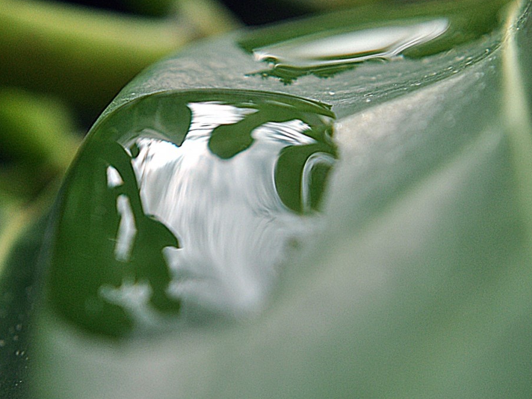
- Judging from the image, how far is the spot at pixel (135, 295) from the spot at pixel (111, 153), in inches? Leave out the unit.
= 0.2
- How far is it from the tiny water bead at (187, 208) over to the spot at pixel (216, 107), in inches? Leave out the unit.
= 0.2
- Distance of the tiny water bead at (187, 208) from the lens, in inches? Leave out the unit.
= 1.6
- Can you tell how far the spot at pixel (112, 140) is from the camera, in inches? Leave out the unit.
= 1.7
